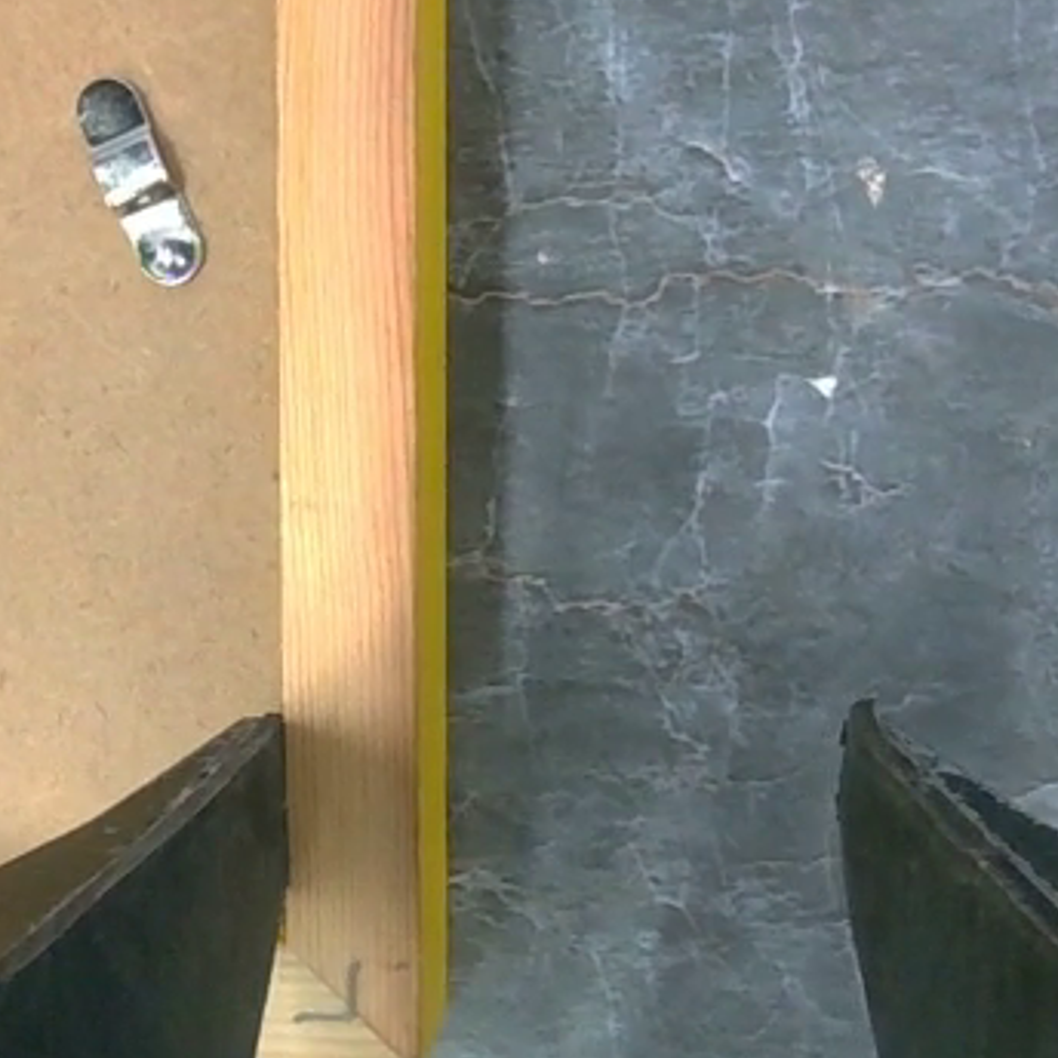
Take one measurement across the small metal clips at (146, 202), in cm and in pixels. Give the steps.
True size: about 2.4 cm
Edge pixels: (95, 85), (182, 285)
Apparent size = sqrt((182 - 95)^2 + (285 - 85)^2) = 218 px
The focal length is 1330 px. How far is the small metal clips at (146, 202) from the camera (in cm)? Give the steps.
Depth = focal length * true size / apparent size = 1330 * 2.4 / 218 = 14.6 cm
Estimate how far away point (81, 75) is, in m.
0.154
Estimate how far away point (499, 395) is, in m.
0.159
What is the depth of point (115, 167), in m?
0.154
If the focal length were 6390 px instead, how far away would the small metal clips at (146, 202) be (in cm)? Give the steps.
Depth = focal length * true size / apparent size = 6390 * 2.4 / 218 = 70.3 cm
